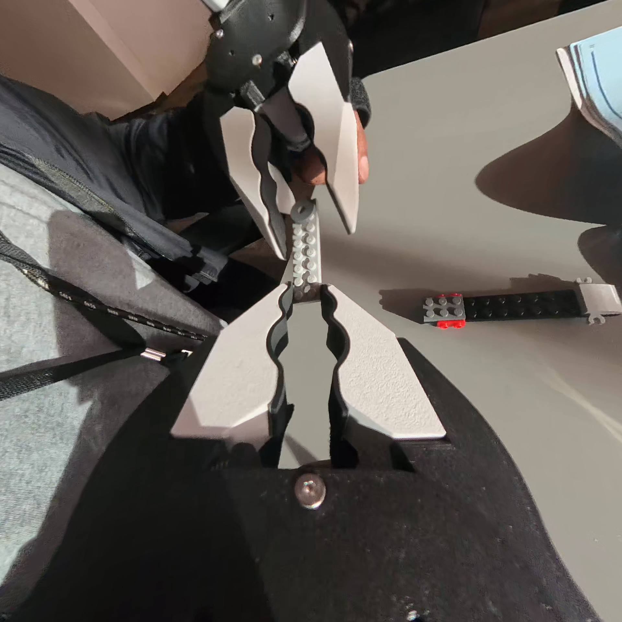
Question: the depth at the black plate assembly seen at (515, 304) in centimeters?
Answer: The black plate assembly seen at (515, 304) has a depth from the camera of 15.8 centimeters.

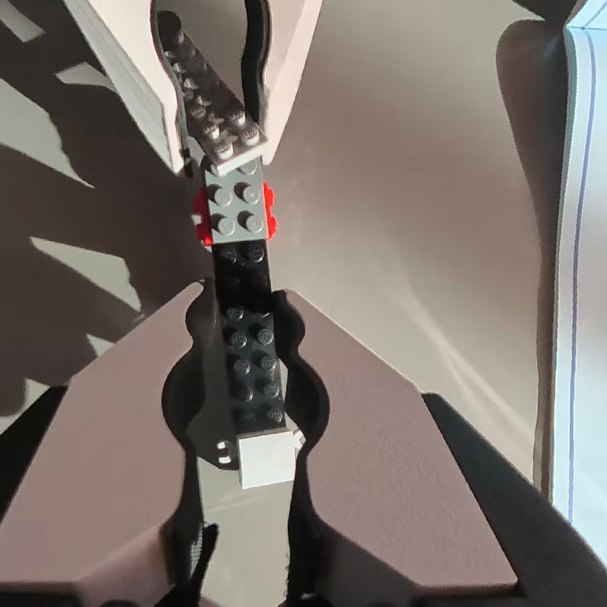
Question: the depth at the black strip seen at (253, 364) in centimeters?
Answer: The black strip seen at (253, 364) has a depth from the camera of 14.7 centimeters.

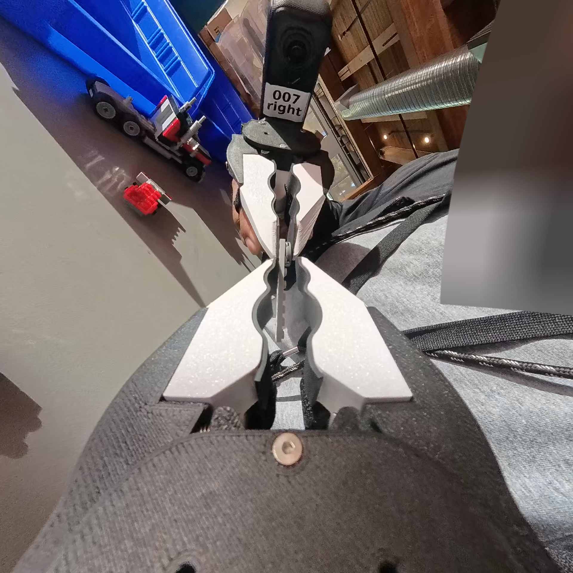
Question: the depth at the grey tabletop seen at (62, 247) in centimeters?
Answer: The grey tabletop seen at (62, 247) has a depth from the camera of 13.3 centimeters.

